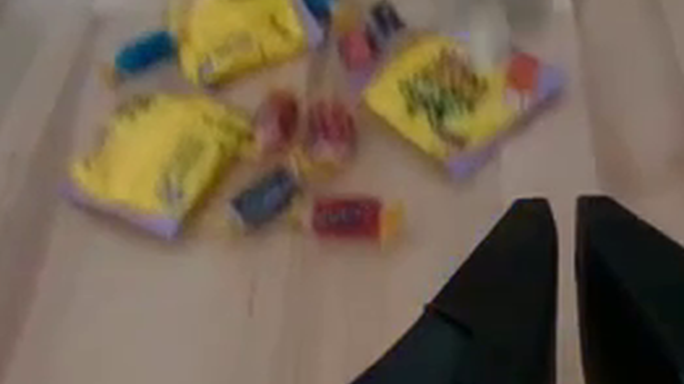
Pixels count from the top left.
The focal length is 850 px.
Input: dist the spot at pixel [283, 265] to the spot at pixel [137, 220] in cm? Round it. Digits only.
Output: 7
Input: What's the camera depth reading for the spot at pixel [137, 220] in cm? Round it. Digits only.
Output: 40
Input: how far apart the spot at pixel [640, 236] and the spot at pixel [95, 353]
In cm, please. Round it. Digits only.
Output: 31
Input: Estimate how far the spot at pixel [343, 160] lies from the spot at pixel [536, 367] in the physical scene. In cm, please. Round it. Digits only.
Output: 33
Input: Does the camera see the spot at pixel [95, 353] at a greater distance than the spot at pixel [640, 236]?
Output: yes
